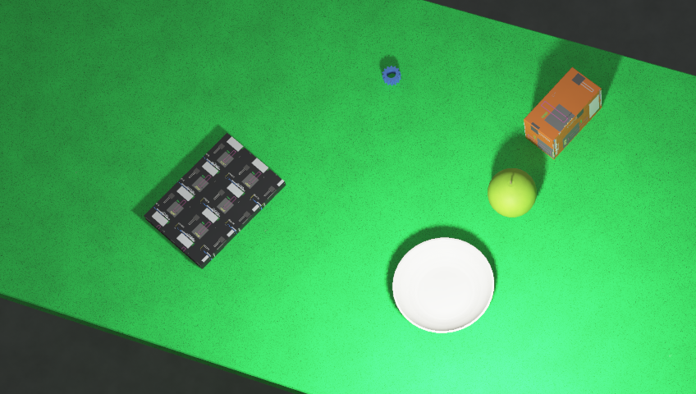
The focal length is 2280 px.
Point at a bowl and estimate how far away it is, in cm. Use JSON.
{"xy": [443, 285], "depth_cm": 373.3}
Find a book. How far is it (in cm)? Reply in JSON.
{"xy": [214, 200], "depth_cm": 382.8}
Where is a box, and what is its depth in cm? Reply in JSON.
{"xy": [563, 112], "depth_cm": 374.8}
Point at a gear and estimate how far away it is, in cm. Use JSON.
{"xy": [391, 80], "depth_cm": 387.8}
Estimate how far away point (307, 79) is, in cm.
391.3
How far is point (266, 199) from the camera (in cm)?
381.8
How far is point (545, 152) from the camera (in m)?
3.803
